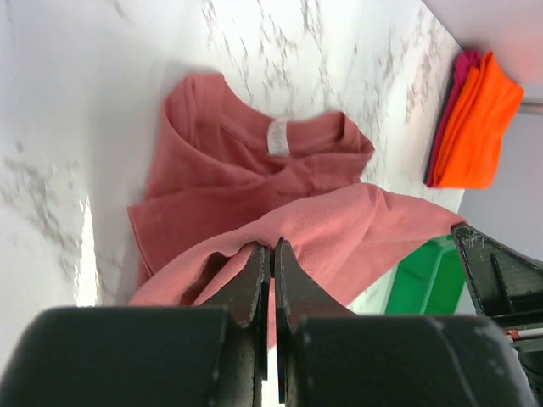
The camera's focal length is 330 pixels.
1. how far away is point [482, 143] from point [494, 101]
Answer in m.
0.069 meters
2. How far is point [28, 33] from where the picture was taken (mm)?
158 millimeters
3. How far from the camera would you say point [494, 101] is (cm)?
53.5 centimeters
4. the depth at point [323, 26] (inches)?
11.5 inches
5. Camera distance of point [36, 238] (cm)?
18.5 centimeters
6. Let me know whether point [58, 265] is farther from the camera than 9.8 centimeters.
Yes
